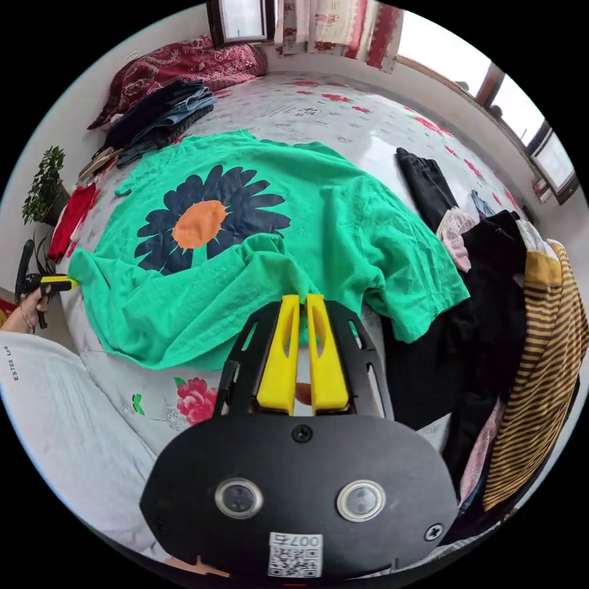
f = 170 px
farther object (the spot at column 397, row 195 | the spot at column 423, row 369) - the spot at column 397, row 195
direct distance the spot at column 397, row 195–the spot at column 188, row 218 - 473 millimetres
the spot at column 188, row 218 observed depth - 291 millimetres
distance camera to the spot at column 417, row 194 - 315 millimetres
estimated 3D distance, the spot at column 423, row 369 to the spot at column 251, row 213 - 415 millimetres
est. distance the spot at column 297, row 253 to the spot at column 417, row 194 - 350 millimetres
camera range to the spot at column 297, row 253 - 278 millimetres
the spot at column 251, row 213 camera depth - 294 millimetres
